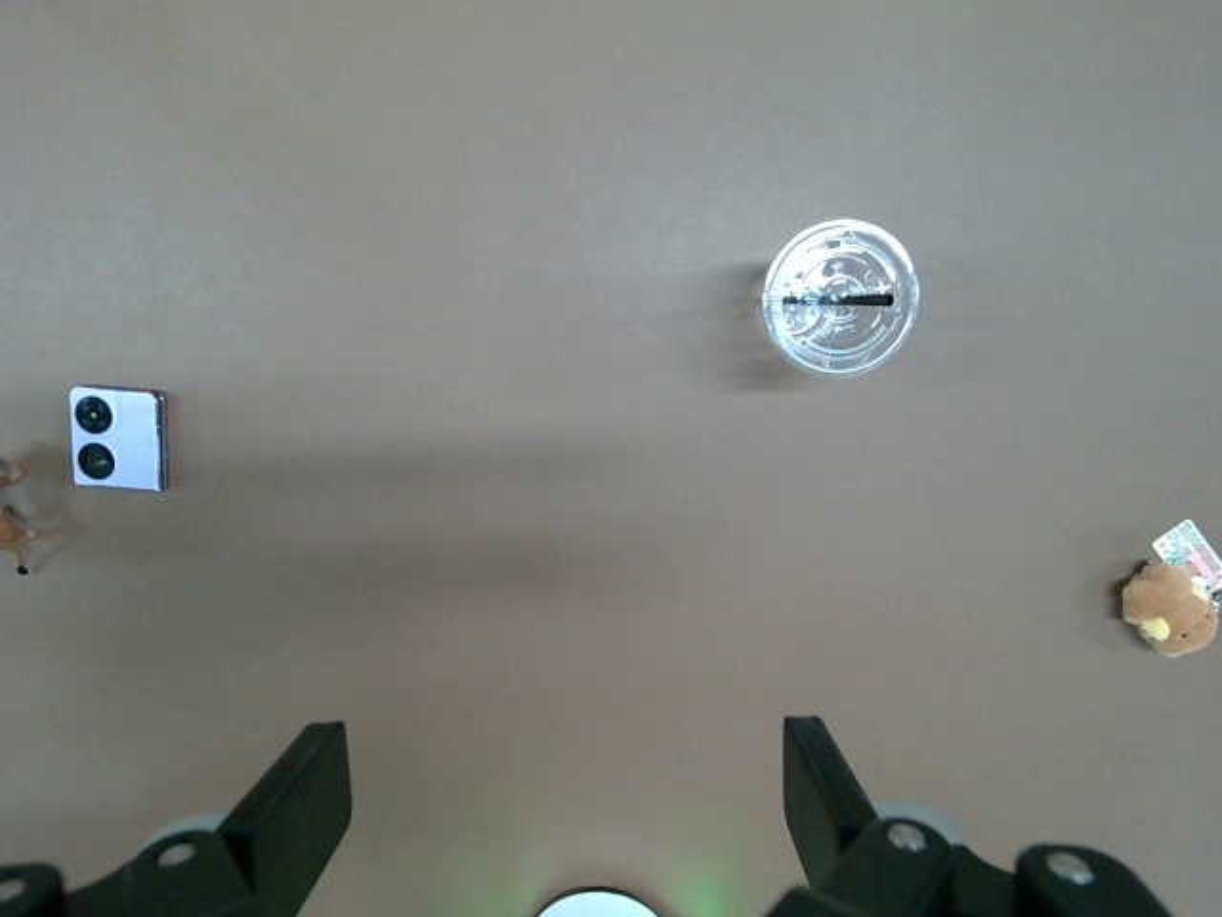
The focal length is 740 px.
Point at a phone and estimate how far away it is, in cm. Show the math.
Location: (121, 436)
Edges: (119, 388), (119, 488)
Apparent span = 488 - 388 = 100 px
Real span ≈ 8.4 cm
Distance = focal length * real span / apparent span = 740 * 8.4 / 100 = 62.2 cm
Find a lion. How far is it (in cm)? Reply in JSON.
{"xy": [8, 522], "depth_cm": 62.9}
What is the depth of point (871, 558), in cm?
63.2
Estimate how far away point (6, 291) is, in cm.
61.3
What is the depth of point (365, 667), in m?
0.665
